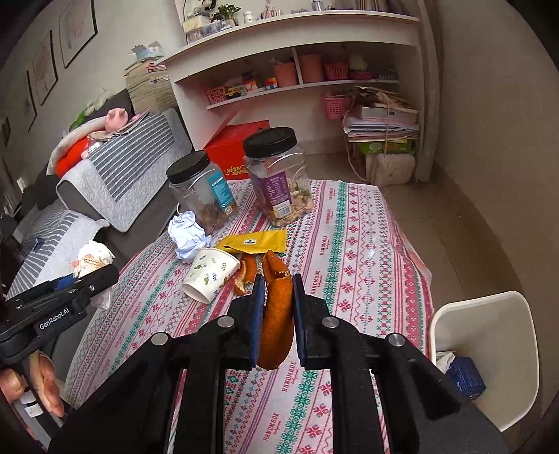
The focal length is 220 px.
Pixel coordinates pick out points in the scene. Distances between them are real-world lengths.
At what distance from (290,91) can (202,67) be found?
21.50 inches

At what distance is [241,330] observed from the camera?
0.08 m

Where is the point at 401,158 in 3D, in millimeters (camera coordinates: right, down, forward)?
(504, -290, 759)

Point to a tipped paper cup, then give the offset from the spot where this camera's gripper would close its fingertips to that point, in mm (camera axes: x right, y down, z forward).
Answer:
(209, 272), offset (-109, 31, 181)

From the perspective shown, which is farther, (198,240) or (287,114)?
(287,114)

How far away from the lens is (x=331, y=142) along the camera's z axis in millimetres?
1170

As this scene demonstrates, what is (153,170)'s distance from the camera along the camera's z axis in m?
0.83

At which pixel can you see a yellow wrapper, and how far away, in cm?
(255,243), 38.6 cm

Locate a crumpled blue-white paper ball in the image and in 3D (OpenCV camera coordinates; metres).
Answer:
[187,236], at (-0.177, 0.015, 0.387)

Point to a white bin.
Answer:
[489, 356]

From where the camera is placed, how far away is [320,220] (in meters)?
0.40

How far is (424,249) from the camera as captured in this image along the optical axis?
591 millimetres

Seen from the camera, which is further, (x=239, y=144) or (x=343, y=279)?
(x=239, y=144)

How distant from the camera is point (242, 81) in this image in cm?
86.7

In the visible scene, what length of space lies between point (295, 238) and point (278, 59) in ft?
3.00

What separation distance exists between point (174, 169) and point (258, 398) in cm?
41.0

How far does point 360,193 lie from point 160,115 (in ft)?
3.26

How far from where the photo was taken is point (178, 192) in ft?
1.24

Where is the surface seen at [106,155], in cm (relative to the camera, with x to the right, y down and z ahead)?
(-64.2, -26.8, 56.9)

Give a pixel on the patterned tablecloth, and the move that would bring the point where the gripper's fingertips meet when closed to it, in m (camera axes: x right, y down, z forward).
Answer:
[349,265], offset (0.105, 0.021, 0.182)

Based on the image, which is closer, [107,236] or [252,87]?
[107,236]

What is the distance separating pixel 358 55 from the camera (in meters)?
0.69
